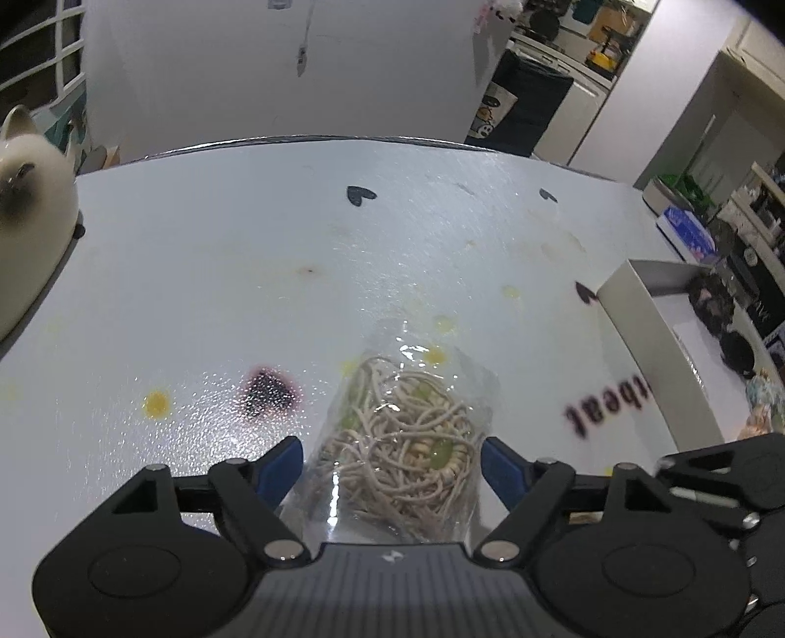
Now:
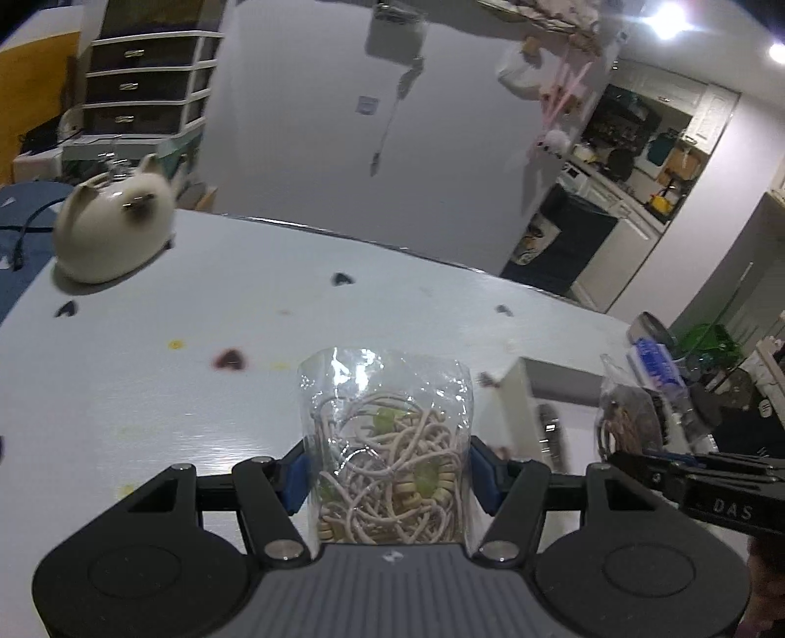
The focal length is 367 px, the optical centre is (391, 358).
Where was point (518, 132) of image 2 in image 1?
[462, 0]
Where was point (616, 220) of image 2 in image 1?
[572, 80]
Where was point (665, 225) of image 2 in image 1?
[612, 80]
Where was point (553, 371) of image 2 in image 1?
[644, 268]
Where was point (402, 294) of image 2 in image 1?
[441, 198]
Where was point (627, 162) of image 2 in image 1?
[552, 23]
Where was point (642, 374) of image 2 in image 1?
[680, 247]
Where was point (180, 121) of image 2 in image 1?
[55, 86]
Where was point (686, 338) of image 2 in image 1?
hidden
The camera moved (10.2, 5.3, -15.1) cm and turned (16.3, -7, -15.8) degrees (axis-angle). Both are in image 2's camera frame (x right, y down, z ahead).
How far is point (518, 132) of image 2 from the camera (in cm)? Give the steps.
In image 1: (462, 0)
Lens distortion: too large to triangulate
Depth ≈ 94.3 cm
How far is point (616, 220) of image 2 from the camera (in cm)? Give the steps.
In image 1: (572, 80)
Lens distortion: too large to triangulate
Depth ≈ 123.8 cm
